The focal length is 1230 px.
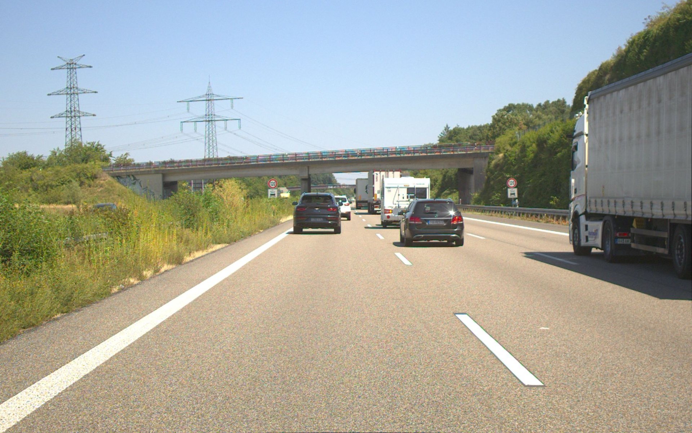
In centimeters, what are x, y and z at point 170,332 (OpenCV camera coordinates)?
(-191, 132, 1366)

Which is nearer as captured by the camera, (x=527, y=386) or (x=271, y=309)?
(x=527, y=386)

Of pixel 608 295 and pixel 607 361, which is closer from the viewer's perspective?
pixel 607 361

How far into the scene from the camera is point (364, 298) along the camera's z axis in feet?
60.0

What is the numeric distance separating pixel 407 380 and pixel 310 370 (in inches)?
40.5

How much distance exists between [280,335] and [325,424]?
16.9 feet

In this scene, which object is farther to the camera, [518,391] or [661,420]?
[518,391]

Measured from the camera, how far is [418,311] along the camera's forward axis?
641 inches

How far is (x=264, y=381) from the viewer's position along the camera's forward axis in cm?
1007

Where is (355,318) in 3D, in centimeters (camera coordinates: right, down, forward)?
(15, 130, 1521)

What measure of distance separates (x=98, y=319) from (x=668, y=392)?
777 cm

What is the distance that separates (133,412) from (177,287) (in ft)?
39.4

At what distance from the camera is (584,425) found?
8201mm

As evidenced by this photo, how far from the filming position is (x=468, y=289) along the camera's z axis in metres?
20.2

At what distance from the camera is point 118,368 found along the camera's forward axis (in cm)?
1077

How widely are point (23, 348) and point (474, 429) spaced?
18.9 feet

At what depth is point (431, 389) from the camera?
972 cm

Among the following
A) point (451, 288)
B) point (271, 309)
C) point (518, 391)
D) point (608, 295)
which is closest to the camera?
point (518, 391)

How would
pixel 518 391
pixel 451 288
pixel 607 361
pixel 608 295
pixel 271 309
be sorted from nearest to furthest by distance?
1. pixel 518 391
2. pixel 607 361
3. pixel 271 309
4. pixel 608 295
5. pixel 451 288

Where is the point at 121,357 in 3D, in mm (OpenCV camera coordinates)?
(-2099, 1356, 11652)

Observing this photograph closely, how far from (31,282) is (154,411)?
6.64 metres

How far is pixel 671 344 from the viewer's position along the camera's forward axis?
12.8 m

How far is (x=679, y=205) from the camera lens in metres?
23.1
